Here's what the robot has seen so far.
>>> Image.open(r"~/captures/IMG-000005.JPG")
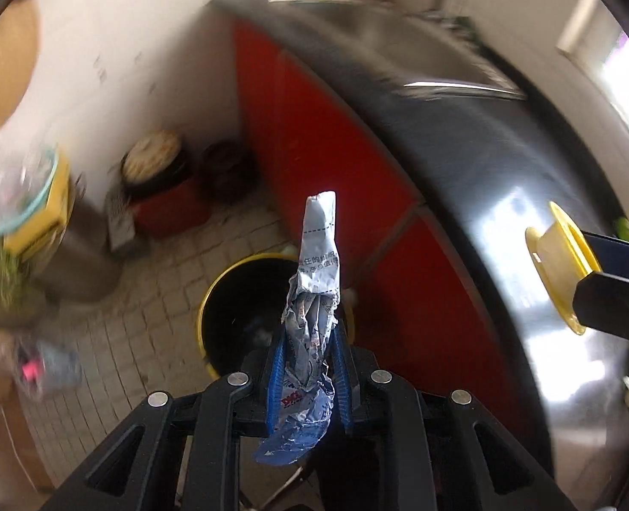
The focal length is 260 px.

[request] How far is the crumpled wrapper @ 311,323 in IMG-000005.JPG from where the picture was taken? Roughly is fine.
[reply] 4 in
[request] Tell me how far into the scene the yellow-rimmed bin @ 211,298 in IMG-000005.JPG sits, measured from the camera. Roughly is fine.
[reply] 16 in
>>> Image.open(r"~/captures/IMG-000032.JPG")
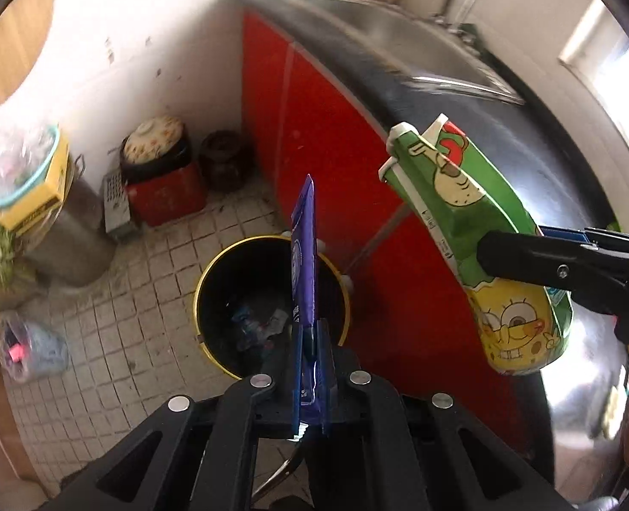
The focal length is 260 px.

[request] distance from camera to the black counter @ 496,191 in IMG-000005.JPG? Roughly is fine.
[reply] 8 in
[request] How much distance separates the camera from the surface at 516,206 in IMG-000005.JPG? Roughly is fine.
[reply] 8 in
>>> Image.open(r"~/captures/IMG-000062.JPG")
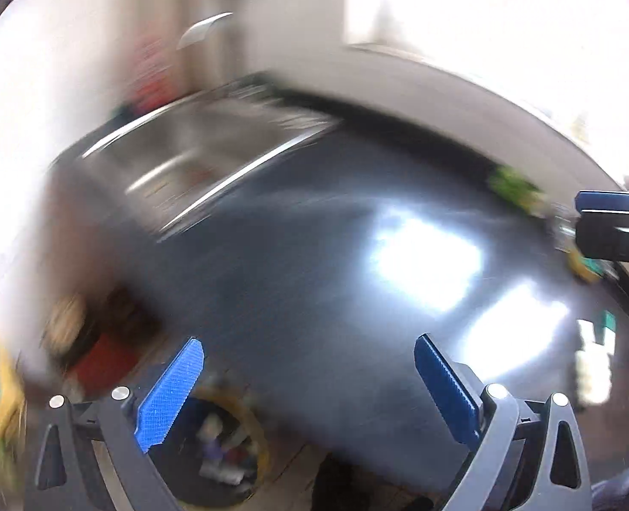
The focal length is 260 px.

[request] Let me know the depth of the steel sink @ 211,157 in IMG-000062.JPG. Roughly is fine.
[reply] 26 in
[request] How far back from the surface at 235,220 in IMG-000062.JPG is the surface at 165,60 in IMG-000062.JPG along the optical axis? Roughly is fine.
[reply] 8 in
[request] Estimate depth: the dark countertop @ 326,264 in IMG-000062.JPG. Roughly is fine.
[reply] 10 in
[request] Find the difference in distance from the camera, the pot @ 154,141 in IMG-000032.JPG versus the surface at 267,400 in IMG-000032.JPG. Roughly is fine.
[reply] 23 in
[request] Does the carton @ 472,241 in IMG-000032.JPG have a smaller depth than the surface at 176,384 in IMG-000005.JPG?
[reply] Yes
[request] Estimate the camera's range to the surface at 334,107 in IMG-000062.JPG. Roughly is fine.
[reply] 21 in
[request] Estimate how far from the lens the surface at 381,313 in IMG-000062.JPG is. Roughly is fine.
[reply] 9 in
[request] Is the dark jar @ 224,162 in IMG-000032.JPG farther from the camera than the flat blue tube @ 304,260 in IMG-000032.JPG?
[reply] Yes
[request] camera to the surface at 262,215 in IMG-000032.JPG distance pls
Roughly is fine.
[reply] 40 in
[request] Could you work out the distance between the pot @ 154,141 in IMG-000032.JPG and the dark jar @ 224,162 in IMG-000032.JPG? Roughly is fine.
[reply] 11 in
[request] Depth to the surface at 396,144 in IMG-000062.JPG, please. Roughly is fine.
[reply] 19 in
